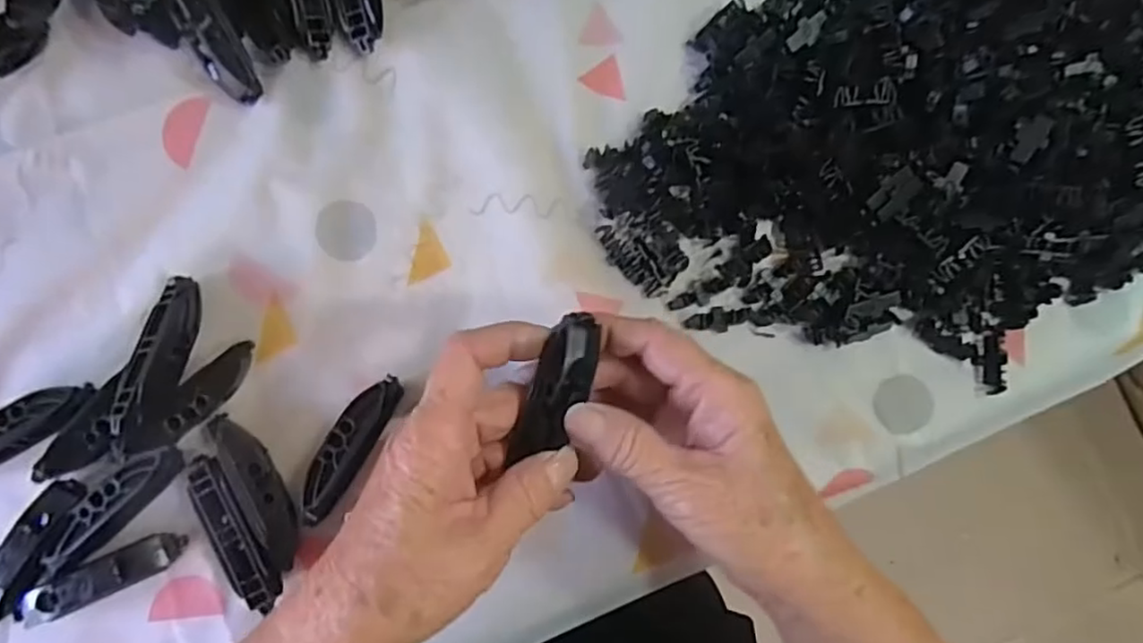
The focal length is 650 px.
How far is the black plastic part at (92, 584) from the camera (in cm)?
32.3
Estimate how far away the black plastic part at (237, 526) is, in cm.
32.5
